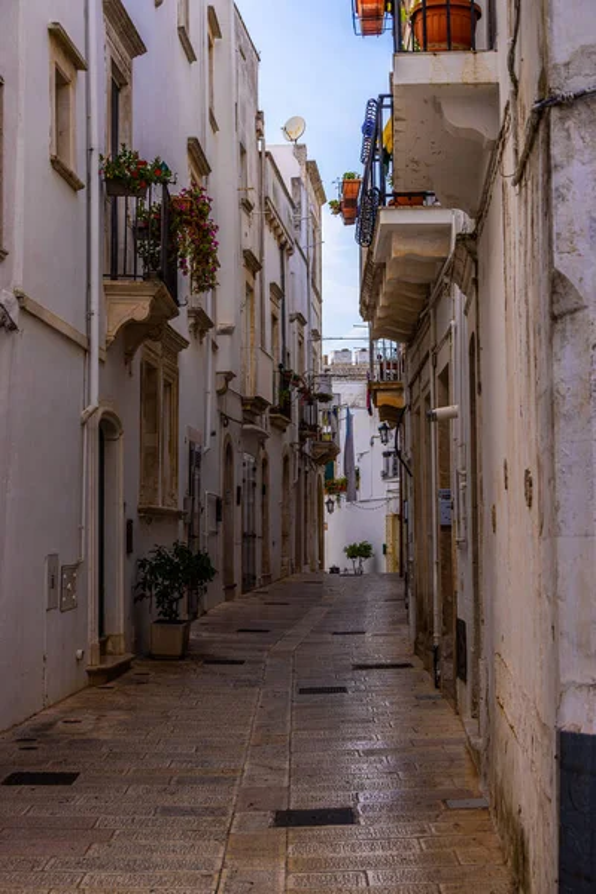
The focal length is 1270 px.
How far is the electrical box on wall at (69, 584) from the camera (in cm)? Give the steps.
Endpoints: (69, 564), (68, 611)
Real size ≈ 39.7 cm
Size in the image = √((69 - 68)² + (611 - 564)²) = 47 px
Depth = focal length × real size / size in the image = 1270 × 39.7 / 47 = 1072.7 cm
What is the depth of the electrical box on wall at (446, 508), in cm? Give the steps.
Endpoints: (445, 488), (445, 527)
Real size ≈ 32.2 cm
Size in the image = 527 - 488 = 39 px
Depth = focal length × real size / size in the image = 1270 × 32.2 / 39 = 1048.6 cm
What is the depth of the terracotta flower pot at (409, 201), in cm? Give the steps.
Endpoints: (393, 200), (425, 199)
Real size ≈ 26.5 cm
Size in the image = √((425 - 393)² + (200 - 199)²) = 32 px
Depth = focal length × real size / size in the image = 1270 × 26.5 / 32 = 1051.7 cm
